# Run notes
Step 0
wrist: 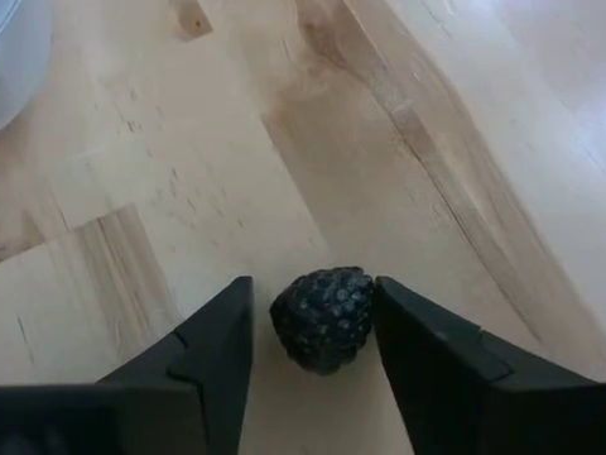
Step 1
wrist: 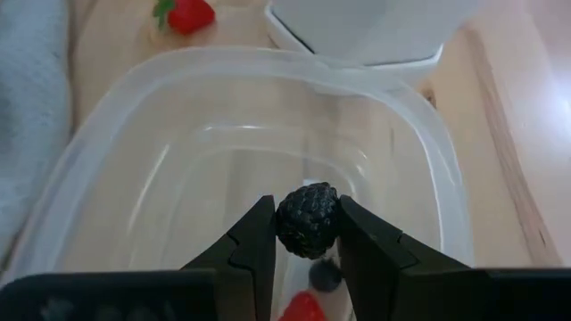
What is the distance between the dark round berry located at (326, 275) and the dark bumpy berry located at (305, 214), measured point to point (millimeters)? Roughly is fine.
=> 58 mm
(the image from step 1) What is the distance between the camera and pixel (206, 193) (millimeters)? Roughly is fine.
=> 168 mm
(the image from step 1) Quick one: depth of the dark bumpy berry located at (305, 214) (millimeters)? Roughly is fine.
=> 98 mm
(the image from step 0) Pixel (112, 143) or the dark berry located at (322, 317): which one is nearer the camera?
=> The dark berry located at (322, 317)
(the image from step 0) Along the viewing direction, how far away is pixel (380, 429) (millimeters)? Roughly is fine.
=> 107 mm
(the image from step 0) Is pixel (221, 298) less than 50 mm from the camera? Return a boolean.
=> False
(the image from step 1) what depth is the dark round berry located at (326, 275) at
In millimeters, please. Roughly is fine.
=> 140 mm
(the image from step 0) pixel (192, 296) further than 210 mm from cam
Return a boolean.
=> False
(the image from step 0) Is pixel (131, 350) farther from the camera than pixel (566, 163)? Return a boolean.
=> False
